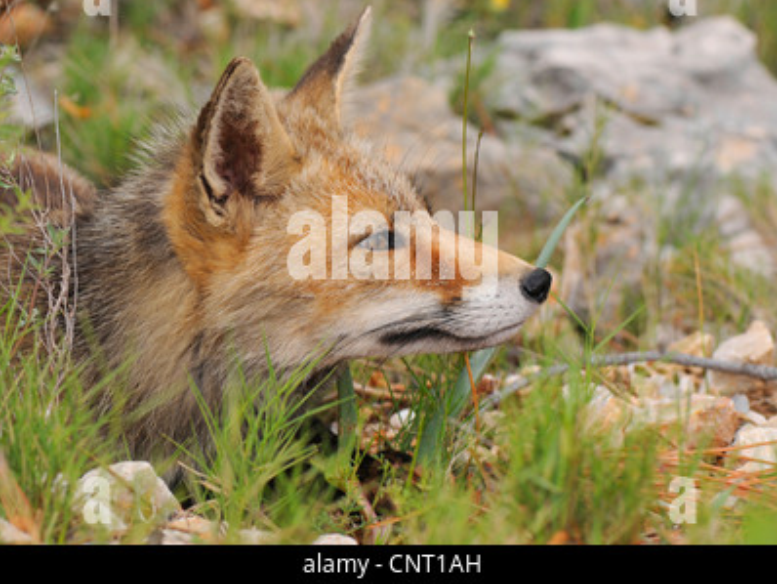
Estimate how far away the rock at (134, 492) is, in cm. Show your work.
Edges: (74, 506), (180, 506)
Physical size ≈ 29.8 cm
Size in pixels = 180 - 74 = 106 px
Focal length ≈ 960 px
Distance from the camera = focal length × physical size / size in pixels = 960 × 29.8 / 106 = 269.9 cm
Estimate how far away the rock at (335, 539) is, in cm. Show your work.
Edges: (312, 542), (358, 542)
Physical size ≈ 12.7 cm
Size in pixels = 358 - 312 = 46 px
Distance from the camera = focal length × physical size / size in pixels = 960 × 12.7 / 46 = 265.0 cm
